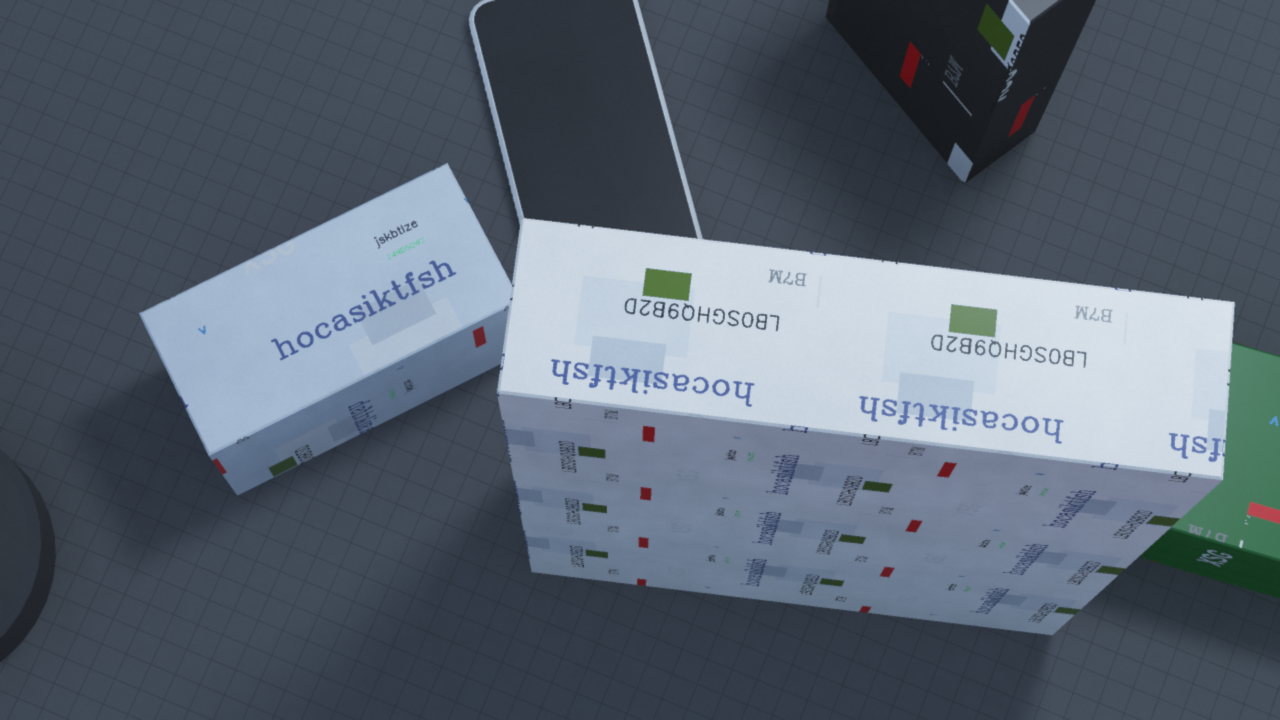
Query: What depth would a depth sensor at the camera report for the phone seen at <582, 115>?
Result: Approximately 106.3 centimetres.
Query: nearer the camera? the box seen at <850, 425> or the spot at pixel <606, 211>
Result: The box seen at <850, 425>.
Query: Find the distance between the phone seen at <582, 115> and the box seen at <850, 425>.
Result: It comes to 36.1 centimetres.
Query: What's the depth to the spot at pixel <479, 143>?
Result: 106.8 centimetres from the camera.
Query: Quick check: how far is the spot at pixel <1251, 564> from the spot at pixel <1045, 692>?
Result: I'd say 9.5 centimetres.
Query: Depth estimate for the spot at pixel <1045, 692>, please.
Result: The camera is 101.4 centimetres from the spot at pixel <1045, 692>.
